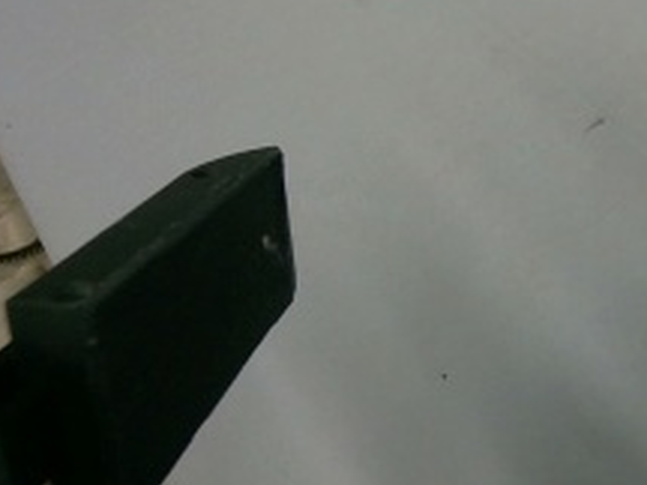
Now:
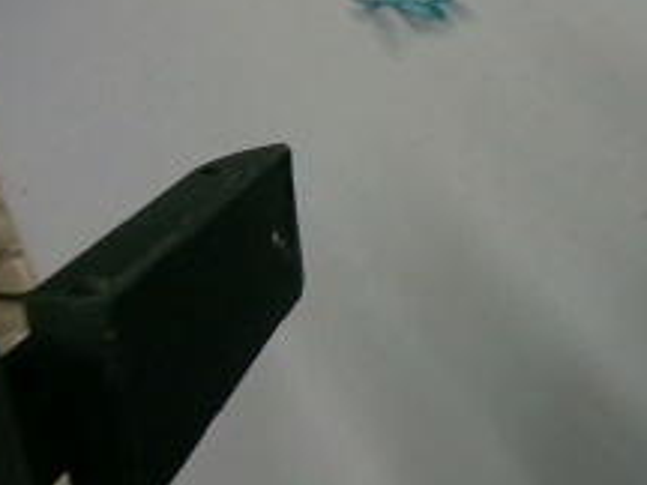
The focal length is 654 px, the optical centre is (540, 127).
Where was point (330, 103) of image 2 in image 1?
[301, 43]
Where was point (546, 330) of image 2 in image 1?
[497, 228]
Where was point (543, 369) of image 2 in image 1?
[494, 261]
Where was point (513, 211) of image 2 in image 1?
[468, 129]
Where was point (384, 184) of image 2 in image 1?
[351, 110]
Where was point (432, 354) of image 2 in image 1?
[394, 252]
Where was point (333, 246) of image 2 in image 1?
[303, 165]
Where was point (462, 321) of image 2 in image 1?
[421, 224]
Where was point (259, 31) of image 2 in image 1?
out of view
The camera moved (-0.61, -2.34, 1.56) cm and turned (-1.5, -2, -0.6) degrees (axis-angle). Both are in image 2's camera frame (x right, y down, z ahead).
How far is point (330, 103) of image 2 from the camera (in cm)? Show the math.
In image 1: (301, 43)
Lens distortion: small
With the camera's turn undone = (301, 43) rotated by (1.5, 2, 0.6) degrees = (327, 24)
Disparity in y = 24 - 103 = -79 px
Pixels from centre = 24 - 127 = -103 px
Depth = (focal length · move down - pixels from centre · move ahead) / disparity = (654 · (-2.34) - (-103) · 1.56) / (-79) = (-1530.36 - (-160.68)) / (-79) = -1369.68 / (-79) = 17.3 cm
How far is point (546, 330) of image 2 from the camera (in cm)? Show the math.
In image 1: (497, 228)
Lens distortion: small
With the camera's turn undone = (497, 228) rotated by (1.5, 2, 0.6) degrees = (519, 210)
Disparity in y = 210 - 330 = -120 px
Pixels from centre = 210 - 127 = 83 px
Depth = (focal length · move down - pixels from centre · move ahead) / disparity = (654 · (-2.34) - 83 · 1.56) / (-120) = (-1530.36 - 129.48) / (-120) = -1659.84 / (-120) = 13.8 cm
